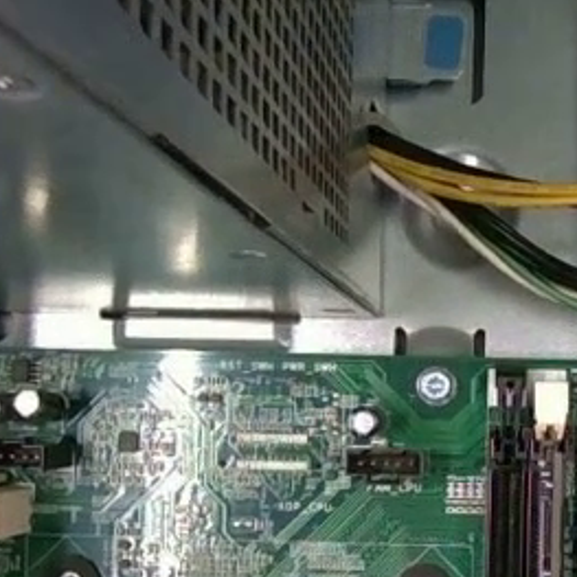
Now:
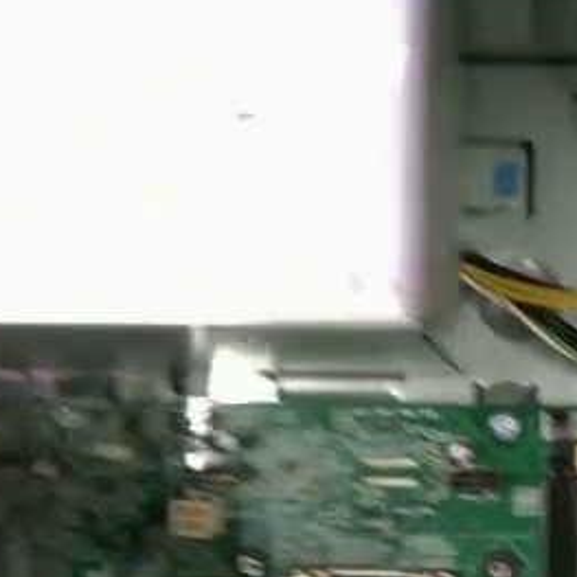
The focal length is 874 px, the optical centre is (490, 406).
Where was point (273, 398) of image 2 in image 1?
[109, 345]
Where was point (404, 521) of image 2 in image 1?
[290, 521]
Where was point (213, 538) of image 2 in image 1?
[17, 543]
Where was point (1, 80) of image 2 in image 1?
out of view
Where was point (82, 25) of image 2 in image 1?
out of view
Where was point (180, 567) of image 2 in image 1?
out of view
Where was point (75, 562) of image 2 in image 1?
out of view
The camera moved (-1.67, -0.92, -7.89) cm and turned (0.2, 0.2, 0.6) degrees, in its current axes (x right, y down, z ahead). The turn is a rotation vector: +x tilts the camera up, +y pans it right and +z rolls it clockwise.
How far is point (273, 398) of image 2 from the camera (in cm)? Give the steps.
Match in image 1: (109, 345)
Lens distortion: small
With the camera's turn undone = (109, 345) rotated by (-0.2, -0.2, -0.6) degrees = (105, 352)
Parallax in x = 105 - 273 = -168 px
Pixels from centre = 105 - 490 = -385 px
Depth = (focal length * move right - pixels from centre * move ahead) / parallax = (874 * (-1.67) - (-385) * (-7.89)) / (-168) = (-1459.58 - 3037.65) / (-168) = -4497.23 / (-168) = 26.8 cm
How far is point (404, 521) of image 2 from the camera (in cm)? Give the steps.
Match in image 1: (290, 521)
Lens distortion: small
With the camera's turn undone = (290, 521) rotated by (-0.2, -0.2, -0.6) degrees = (288, 526)
Parallax in x = 288 - 404 = -116 px
Pixels from centre = 288 - 490 = -202 px
Depth = (focal length * move right - pixels from centre * move ahead) / parallax = (874 * (-1.67) - (-202) * (-7.89)) / (-116) = (-1459.58 - 1593.78) / (-116) = -3053.36 / (-116) = 26.3 cm
